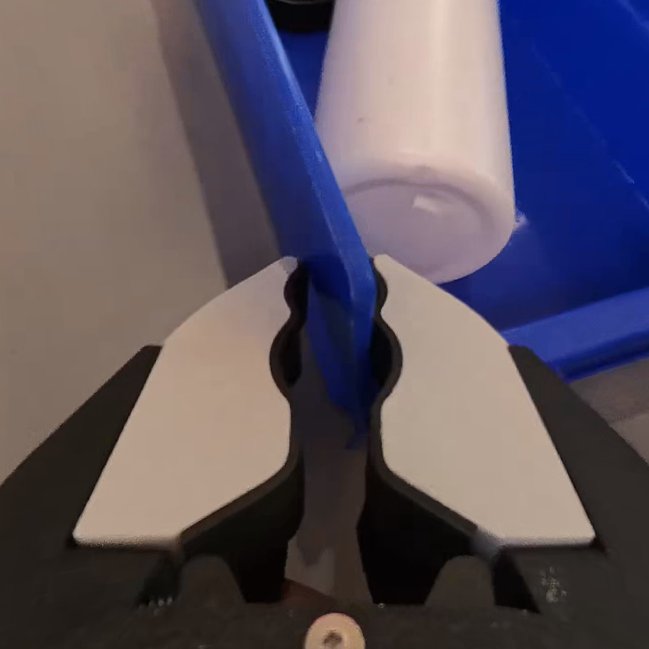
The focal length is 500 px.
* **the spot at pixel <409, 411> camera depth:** 81 mm.
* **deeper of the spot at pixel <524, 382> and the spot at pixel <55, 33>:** The spot at pixel <55, 33>.
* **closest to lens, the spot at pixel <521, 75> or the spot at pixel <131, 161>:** The spot at pixel <131, 161>.
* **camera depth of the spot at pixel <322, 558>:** 159 mm.
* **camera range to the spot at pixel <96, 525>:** 66 mm.
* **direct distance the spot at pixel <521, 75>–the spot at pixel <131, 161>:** 210 mm.
